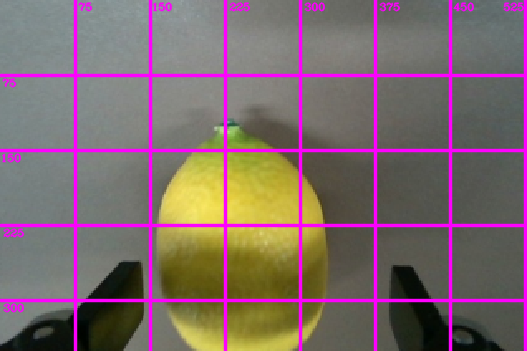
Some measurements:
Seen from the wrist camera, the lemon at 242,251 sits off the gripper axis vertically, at 0.025 meters up.
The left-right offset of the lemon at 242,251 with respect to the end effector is 0.006 meters left.
